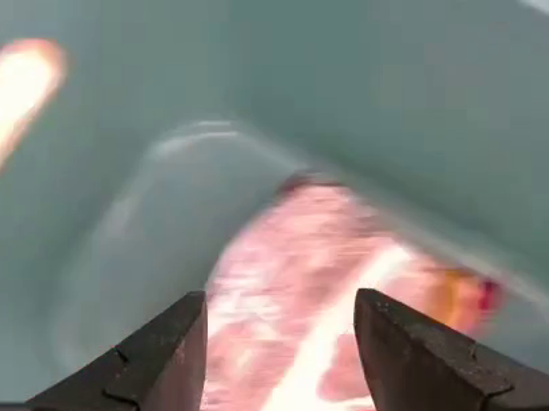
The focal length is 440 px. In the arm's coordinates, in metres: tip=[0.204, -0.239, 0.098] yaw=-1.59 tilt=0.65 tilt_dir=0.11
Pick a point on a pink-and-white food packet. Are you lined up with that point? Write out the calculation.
Pink-and-white food packet: pixel (310, 324)
Where the gripper would land if it went straight down: (291, 337)
Error right in the image ≈ 0.010 m
Error up in the image ≈ 0.006 m
Image right, in the arm's axes = (cos(yaw), sin(yaw)) = (cos(-1.59), sin(-1.59)) = (-0.019, -1.000)
Image up, in the arm's axes = (-sin(yaw), cos(yaw)) = (1.000, -0.019)
Move = error right × image right + error up × image up = 0.010 × (-0.019, -1.000) + 0.006 × (1.000, -0.019) = (0.006, -0.010) m
Goal = tip + move = (0.204, -0.239) + (0.006, -0.010) = (0.210, -0.249) m
Length of the move = √(0.006² + (-0.010)²) = 0.012 m
Lined up (within 0.02 m)? 0.012 < 0.02, so yes
